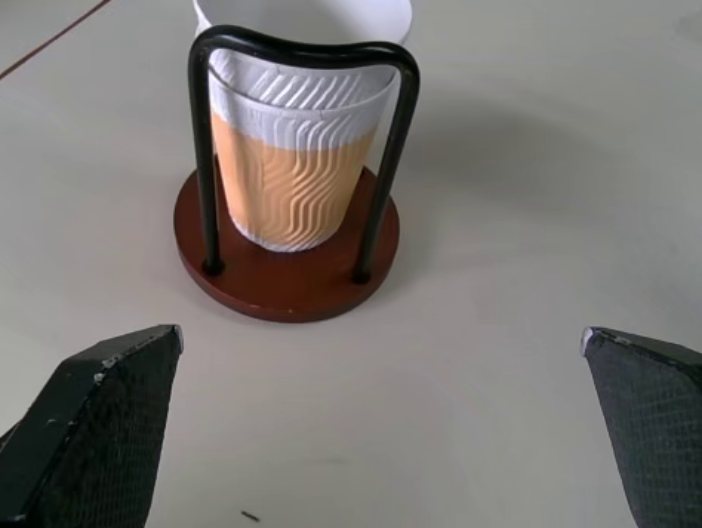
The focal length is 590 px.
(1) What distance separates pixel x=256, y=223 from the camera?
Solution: 24.4 centimetres
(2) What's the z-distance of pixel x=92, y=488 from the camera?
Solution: 6.5 centimetres
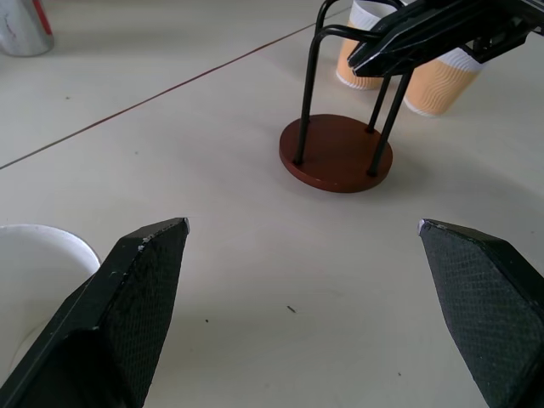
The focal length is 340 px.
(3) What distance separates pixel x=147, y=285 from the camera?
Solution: 7.1 centimetres
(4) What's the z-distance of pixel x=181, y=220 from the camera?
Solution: 9.9 centimetres
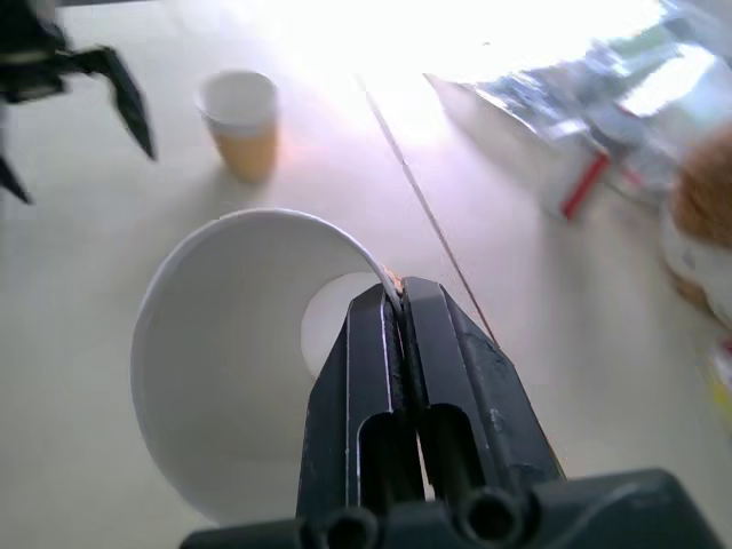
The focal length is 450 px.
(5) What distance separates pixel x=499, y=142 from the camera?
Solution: 53.6 centimetres
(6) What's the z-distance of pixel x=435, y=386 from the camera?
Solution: 6.4 centimetres
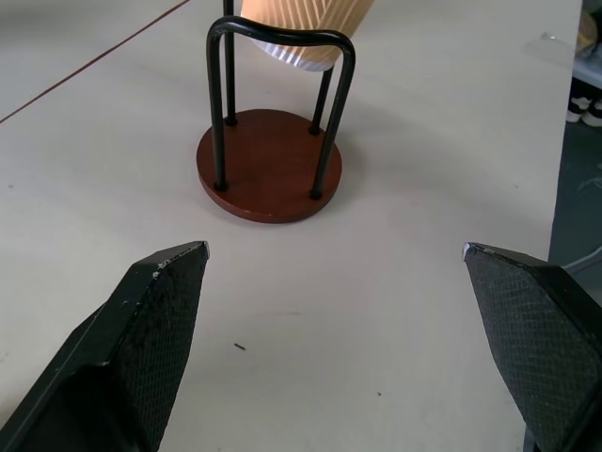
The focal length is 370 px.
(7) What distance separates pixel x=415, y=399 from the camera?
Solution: 20.6 centimetres
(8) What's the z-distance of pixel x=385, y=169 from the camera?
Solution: 28.7 centimetres
